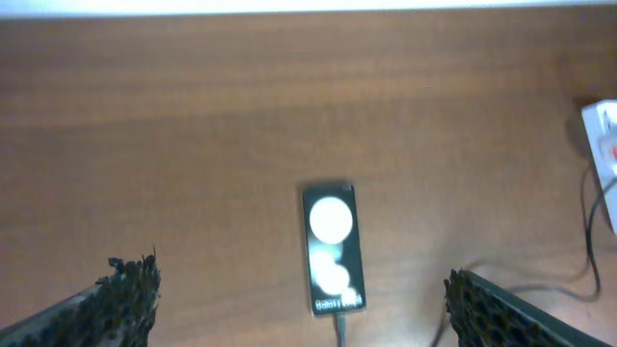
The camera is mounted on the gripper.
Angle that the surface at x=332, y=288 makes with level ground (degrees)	1 deg
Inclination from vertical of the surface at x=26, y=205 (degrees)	90 deg
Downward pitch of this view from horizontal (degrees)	77 deg
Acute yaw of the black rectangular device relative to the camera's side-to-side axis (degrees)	85 deg
